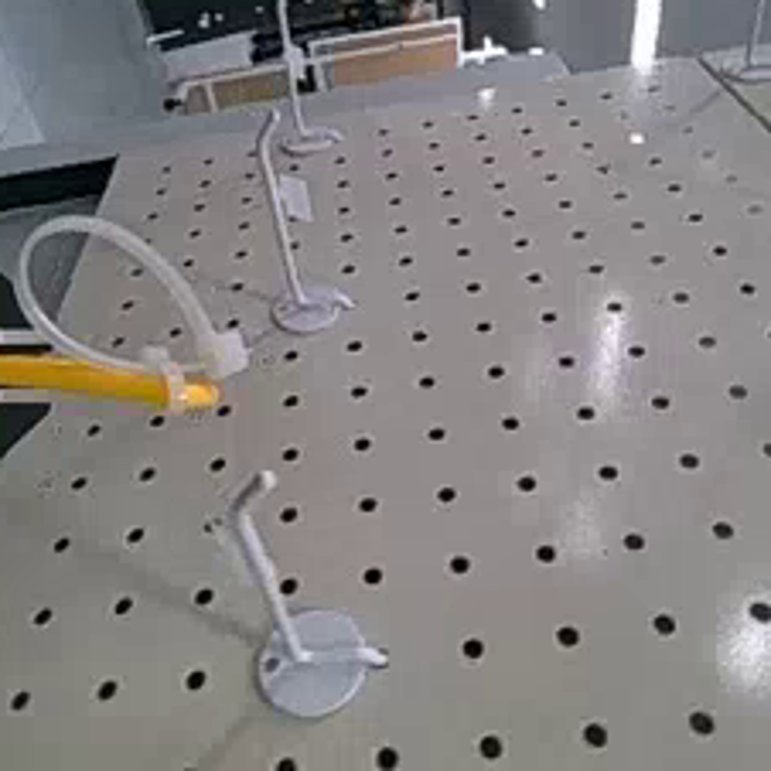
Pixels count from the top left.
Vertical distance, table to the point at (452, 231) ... 0.0cm
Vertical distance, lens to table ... 22.1cm
